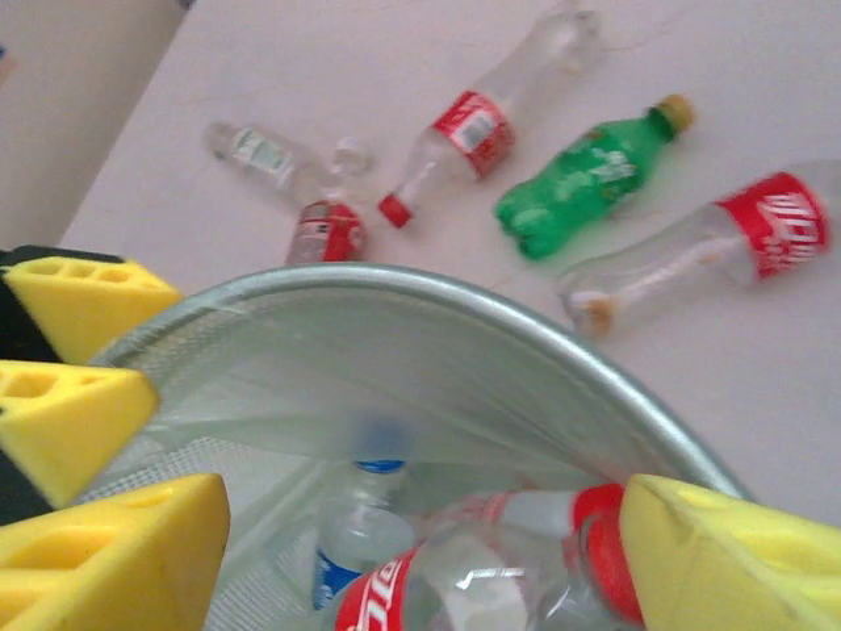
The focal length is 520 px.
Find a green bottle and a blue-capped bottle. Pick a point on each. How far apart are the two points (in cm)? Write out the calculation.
Green bottle: at (609, 163), depth: about 36.9 cm
Blue-capped bottle: at (363, 535), depth: about 27.4 cm
Gap in the image plane: about 28.1 cm
Depth gap = 36.9 - 27.4 = 9.5 cm
Straight-line distance = sqrt(gap in the image plane^2 + depth gap^2) = sqrt(28.1^2 + 9.5^2) = 29.7 cm
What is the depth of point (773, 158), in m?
0.385
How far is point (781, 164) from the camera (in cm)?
38.1
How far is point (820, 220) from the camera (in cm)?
31.0
